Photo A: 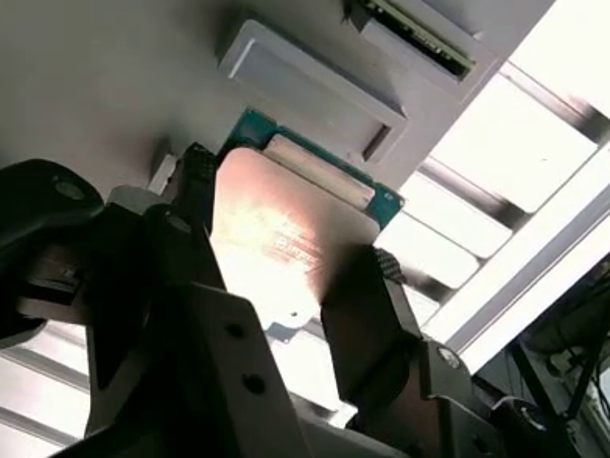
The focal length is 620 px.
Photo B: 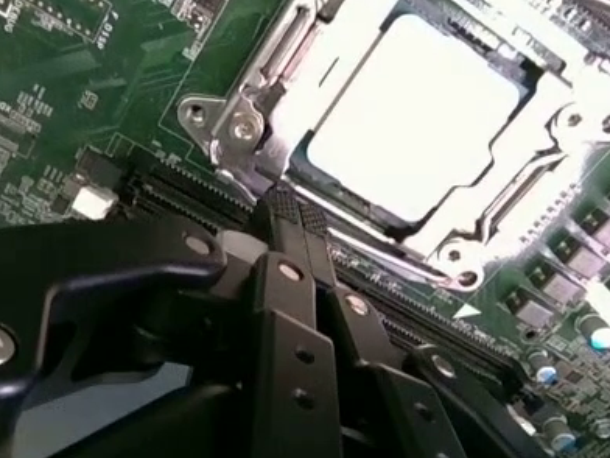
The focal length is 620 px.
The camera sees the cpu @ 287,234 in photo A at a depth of 14.6 centimetres.
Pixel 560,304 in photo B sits 19.2 centimetres from the camera.
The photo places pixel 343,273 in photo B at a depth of 18.5 centimetres.
